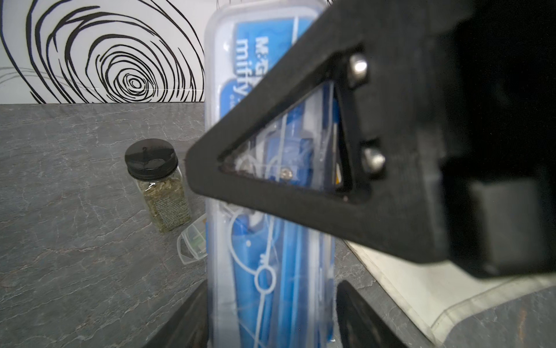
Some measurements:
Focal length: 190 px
How far are the gripper fingertips from the small jar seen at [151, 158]? -> 158 mm.
